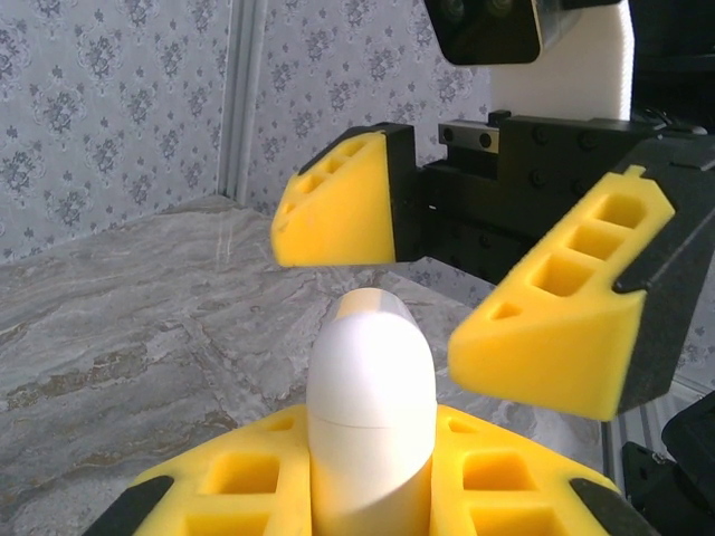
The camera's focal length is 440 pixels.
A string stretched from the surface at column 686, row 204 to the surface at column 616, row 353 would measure 1.4 in.
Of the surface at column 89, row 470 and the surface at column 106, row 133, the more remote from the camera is the surface at column 106, row 133.
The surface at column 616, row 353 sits 3.5 in from the camera.
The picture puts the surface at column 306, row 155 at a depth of 31.2 in.
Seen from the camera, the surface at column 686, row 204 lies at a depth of 3.7 in.
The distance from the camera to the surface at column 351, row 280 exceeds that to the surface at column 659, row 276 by 23.1 in.
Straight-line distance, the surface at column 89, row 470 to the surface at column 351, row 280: 16.2 in.
